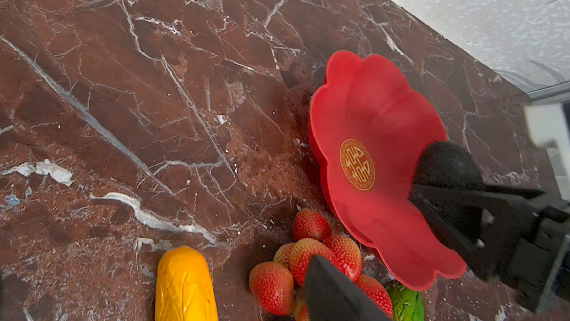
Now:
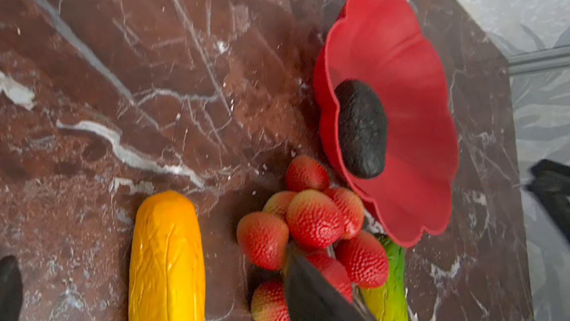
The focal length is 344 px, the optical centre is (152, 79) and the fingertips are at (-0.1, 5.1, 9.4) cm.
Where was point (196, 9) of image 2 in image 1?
[197, 91]
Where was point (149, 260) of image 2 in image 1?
[169, 305]
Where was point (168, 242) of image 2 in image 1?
[182, 288]
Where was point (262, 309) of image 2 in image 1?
out of view
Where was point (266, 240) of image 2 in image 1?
[273, 286]
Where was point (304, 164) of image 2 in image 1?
[305, 216]
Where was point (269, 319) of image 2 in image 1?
out of view
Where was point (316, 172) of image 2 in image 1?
[317, 223]
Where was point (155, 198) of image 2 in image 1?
[171, 252]
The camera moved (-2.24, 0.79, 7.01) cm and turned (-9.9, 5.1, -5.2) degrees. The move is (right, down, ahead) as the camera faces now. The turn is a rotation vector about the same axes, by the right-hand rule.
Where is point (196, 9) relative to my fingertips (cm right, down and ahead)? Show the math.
Same point in image 1: (197, 91)
Lens distortion: small
Corrected for the turn = (197, 91) rotated by (9.9, -5.1, 5.2) degrees = (168, 34)
Disparity in x = 168 − 196 = -28 px
Pixels from centre = 168 − 152 = 16 px
Depth = (focal length × move right − pixels from centre × move ahead) ÷ disparity = (344 × (-2.24) − 16 × 7.01) ÷ (-28) = (-770.56 − 112.16) ÷ (-28) = -882.72 ÷ (-28) = 31.5 cm
Right of the camera ≈ 4.0 cm
Down from the camera ≈ -6.0 cm
From the fingertips = (right, down, depth) − fingertips = (4.0, -6.0, 31.5) − (-0.1, 5.1, 9.4) = (4.1, -11.1, 22.1) cm
Between the fingers? no
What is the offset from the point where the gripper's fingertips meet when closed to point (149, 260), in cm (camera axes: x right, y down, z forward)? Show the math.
Same point in image 1: (169, 305)
Lens distortion: small, but non-square pixels can throw off triangulation
Depth by eye ≈ 21.3 cm
Right of the camera ≈ -0.2 cm
Down from the camera ≈ 10.4 cm
From the fingertips = (right, down, depth) − fingertips = (-0.2, 10.4, 21.3) − (-0.1, 5.1, 9.4) = (-0.1, 5.3, 11.9) cm
Between the fingers? no
